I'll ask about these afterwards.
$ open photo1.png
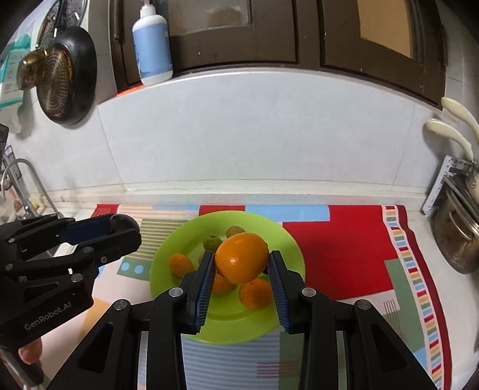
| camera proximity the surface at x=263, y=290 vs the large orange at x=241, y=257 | the large orange at x=241, y=257 |
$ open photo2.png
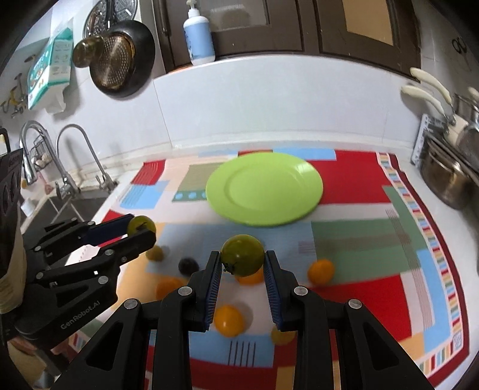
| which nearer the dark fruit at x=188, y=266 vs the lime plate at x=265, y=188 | the dark fruit |
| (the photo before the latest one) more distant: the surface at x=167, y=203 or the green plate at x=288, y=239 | the surface at x=167, y=203 |
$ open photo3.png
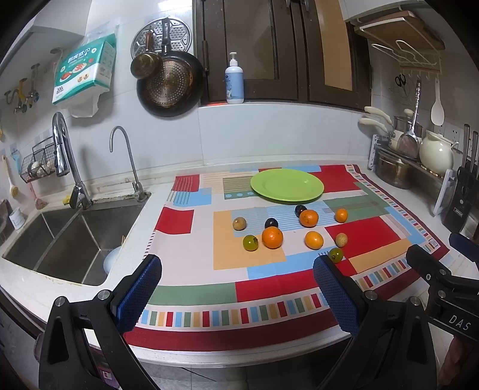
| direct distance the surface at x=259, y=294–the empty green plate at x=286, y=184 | 0.373m |
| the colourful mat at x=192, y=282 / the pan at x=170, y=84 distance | 0.516m |
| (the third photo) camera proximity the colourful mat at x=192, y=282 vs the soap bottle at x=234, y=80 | the colourful mat |
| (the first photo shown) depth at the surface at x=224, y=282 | 0.209m |
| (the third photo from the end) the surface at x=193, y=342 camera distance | 0.172m |
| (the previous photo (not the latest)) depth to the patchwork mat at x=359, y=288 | 0.183m |
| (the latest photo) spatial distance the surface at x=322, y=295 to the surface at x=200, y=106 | 0.591m |
